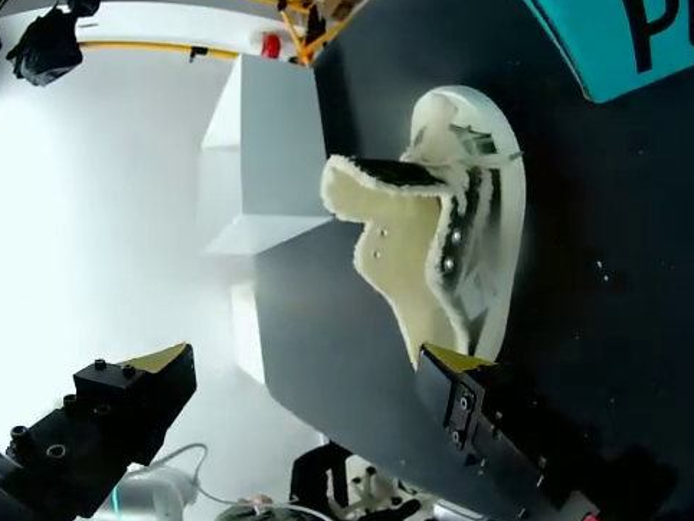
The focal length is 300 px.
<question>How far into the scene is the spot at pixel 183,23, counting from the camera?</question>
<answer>54.3 inches.</answer>
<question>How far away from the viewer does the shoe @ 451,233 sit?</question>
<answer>7.2 inches.</answer>
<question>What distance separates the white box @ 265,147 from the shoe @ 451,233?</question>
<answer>12.6 inches.</answer>
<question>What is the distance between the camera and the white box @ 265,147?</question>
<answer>16.0 inches.</answer>
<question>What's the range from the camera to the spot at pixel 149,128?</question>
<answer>52.2 inches.</answer>
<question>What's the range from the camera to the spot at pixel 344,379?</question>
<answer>17.6 inches.</answer>
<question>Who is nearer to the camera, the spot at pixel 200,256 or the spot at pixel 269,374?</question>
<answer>The spot at pixel 269,374.</answer>
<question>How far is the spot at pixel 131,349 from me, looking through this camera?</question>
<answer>47.0 inches.</answer>
